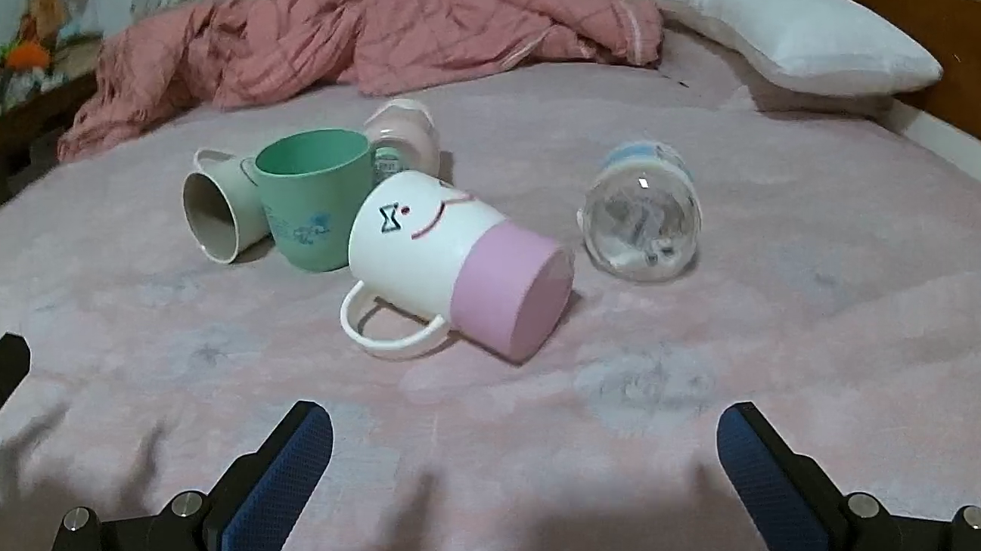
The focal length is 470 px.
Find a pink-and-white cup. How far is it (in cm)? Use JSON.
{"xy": [435, 252], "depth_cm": 21.8}
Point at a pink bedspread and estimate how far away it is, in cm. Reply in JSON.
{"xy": [397, 33], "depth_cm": 88.0}
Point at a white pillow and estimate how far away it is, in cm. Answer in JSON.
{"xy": [805, 36], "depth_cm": 55.7}
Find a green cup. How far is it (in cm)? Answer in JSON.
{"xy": [313, 176], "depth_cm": 27.2}
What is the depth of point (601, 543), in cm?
13.8
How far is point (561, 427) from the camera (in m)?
0.188
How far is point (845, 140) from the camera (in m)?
0.579
